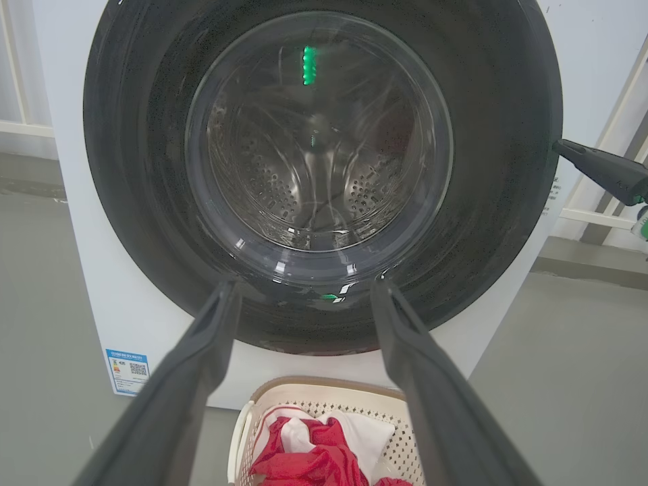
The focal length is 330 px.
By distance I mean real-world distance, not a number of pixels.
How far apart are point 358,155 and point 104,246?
0.351 meters

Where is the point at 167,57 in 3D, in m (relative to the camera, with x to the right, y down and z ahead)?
(-0.148, -0.176, 0.306)

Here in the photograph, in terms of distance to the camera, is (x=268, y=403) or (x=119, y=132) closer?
(x=119, y=132)

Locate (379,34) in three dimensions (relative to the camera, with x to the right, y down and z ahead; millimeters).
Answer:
(52, -195, 316)

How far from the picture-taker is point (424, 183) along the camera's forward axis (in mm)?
400

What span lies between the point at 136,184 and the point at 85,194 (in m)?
0.090

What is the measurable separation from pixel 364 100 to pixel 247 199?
19.1cm

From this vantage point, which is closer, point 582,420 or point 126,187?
point 126,187

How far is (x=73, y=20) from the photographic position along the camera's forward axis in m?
0.310

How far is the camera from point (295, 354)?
457 millimetres

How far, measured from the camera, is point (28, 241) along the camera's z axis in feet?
3.163

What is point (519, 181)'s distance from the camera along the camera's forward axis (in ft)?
1.135

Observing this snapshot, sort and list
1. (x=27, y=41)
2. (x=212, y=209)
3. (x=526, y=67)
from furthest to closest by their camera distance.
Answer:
(x=27, y=41) > (x=212, y=209) > (x=526, y=67)

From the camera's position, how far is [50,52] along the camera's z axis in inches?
12.59

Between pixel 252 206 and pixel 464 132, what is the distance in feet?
0.877

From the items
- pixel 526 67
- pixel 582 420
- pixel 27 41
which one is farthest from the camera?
pixel 27 41

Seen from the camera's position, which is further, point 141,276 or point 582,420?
point 582,420

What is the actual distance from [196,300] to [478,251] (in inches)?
13.89

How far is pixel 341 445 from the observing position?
1.418ft

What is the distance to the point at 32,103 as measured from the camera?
3.968 ft

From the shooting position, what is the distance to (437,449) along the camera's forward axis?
5.3 cm

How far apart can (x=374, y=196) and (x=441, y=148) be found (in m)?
0.096

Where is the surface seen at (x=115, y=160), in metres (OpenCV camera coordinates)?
(-0.219, -0.087, 0.334)
